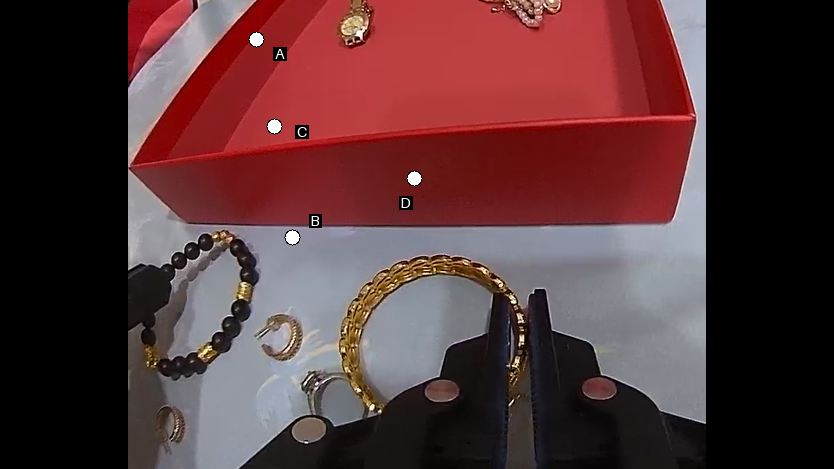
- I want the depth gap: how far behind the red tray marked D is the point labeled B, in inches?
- 2.0 inches
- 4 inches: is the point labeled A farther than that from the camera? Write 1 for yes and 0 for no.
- 1
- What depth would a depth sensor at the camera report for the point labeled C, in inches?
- 9.3 inches
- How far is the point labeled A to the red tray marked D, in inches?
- 8.0 inches
